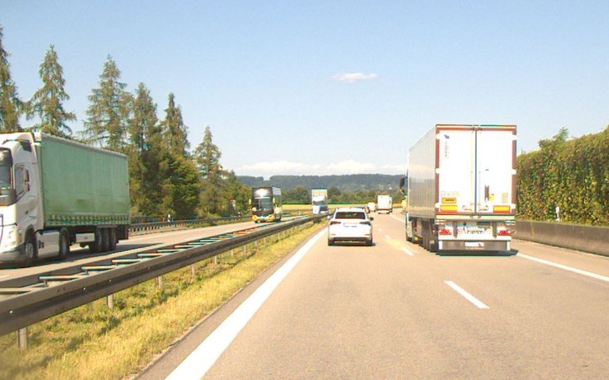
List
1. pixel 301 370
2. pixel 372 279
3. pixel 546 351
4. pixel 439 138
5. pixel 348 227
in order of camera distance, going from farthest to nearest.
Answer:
1. pixel 348 227
2. pixel 439 138
3. pixel 372 279
4. pixel 546 351
5. pixel 301 370

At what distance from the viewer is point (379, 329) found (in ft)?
42.9

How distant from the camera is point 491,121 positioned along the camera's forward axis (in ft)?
107

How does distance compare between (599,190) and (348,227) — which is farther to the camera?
(599,190)

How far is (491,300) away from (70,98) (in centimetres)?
5760

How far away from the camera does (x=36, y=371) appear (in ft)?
28.7

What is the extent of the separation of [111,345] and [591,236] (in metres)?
28.7

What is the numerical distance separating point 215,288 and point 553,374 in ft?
30.6

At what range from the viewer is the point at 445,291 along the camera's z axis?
19.0 meters

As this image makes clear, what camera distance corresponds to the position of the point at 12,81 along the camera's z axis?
59.5 m

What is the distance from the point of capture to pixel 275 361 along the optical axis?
33.9 ft

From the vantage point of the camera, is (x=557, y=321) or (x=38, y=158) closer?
(x=557, y=321)

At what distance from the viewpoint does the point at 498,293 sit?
61.0 ft

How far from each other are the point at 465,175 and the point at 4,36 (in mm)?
35523

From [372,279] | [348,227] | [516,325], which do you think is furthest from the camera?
[348,227]

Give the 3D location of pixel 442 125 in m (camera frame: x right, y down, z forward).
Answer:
(4.26, -1.92, 32.27)

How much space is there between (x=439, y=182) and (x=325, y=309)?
1745cm

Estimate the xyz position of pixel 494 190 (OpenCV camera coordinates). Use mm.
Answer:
(5929, 14, 32546)

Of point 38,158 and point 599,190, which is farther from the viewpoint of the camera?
point 599,190

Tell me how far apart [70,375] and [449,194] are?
81.3 feet

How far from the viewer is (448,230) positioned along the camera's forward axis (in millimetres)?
32702

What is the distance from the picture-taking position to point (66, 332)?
39.4 feet

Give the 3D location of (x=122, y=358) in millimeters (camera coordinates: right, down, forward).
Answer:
(-1717, 1528, 10057)
